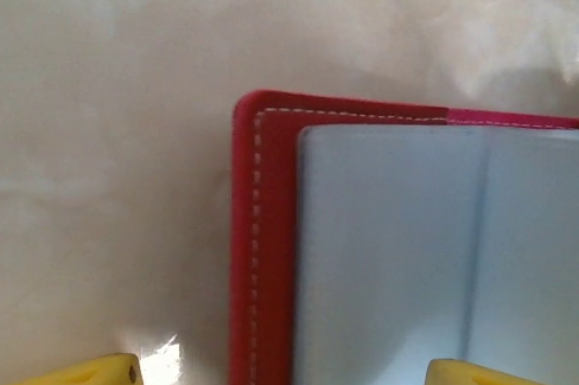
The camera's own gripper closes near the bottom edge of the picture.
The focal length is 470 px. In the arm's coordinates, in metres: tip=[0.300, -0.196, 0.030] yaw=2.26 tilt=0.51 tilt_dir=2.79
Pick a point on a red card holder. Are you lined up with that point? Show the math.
Red card holder: at (271, 120)
Spot straight below the gripper: (265, 358)
Gap right in the picture ~ 0.002 m
Gap up in the picture ~ 0.051 m
Picture right, in the arm's axes = (cos(yaw), sin(yaw)) = (cos(2.26), sin(2.26)) = (-0.636, 0.772)
Picture up, in the arm's axes = (-sin(yaw), cos(yaw)) = (-0.772, -0.636)
Move = gap right * picture right + gap up * picture up = 0.002 * (-0.636, 0.772) + 0.051 * (-0.772, -0.636) = (-0.041, -0.031) m
Goal = tip + move = (0.300, -0.196) + (-0.041, -0.031) = (0.259, -0.227) m
Distance to move = sqrt((-0.041)**2 + (-0.031)**2) = 0.051 m
Lined up (within 0.02 m)? 0.051 >= 0.02, so no
